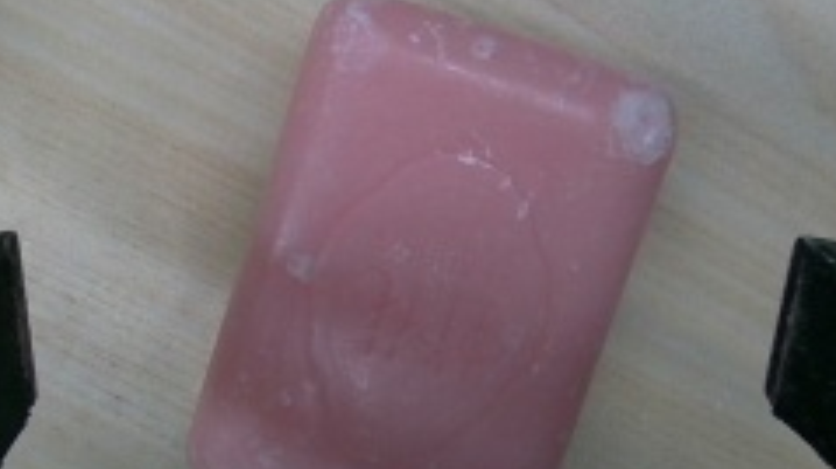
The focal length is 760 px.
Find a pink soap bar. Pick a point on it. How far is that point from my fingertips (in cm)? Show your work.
Where the fingertips would meet: pixel (387, 253), depth ≈ 11.2 cm
Pink soap bar: pixel (473, 148), depth ≈ 10.0 cm
Forward = object depth - fingertip depth = 10.0 - 11.2 = -1.2 cm
Right of the fingertips ≈ 1.0 cm
Down from the fingertips ≈ -1.5 cm
Straight-line distance = sqrt(forward^2 + right^2 + down^2) = sqrt((-1.2)^2 + 1.0^2 + (-1.5)^2) = 2.2 cm
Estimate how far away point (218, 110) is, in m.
0.131
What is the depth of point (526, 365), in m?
0.103
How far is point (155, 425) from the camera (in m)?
0.137
